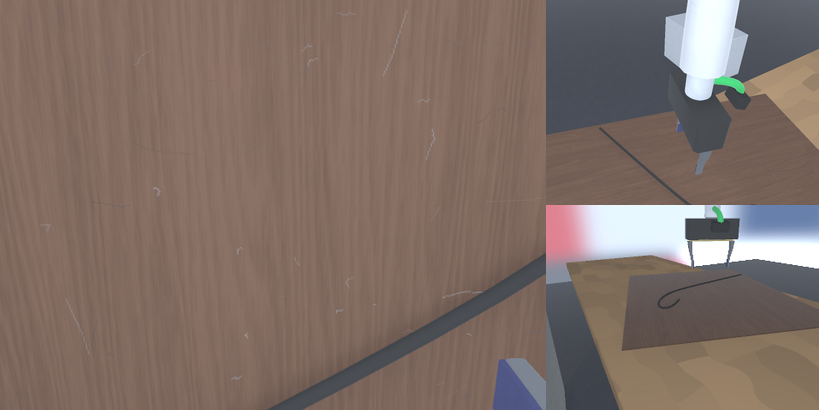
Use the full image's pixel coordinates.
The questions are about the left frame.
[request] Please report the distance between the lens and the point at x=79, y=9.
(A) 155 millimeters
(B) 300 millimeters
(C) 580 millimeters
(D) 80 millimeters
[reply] A
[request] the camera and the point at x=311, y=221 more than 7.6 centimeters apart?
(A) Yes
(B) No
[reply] A
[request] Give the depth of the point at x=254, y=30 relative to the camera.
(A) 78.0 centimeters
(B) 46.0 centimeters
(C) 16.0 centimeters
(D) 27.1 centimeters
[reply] C
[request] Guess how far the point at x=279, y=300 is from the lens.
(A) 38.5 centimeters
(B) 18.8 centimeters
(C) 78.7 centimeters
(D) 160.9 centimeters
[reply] B
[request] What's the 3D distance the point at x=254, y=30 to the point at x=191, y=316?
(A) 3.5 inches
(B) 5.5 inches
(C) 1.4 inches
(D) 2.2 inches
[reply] A
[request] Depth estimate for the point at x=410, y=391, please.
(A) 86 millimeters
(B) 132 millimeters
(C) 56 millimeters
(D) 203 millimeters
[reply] D
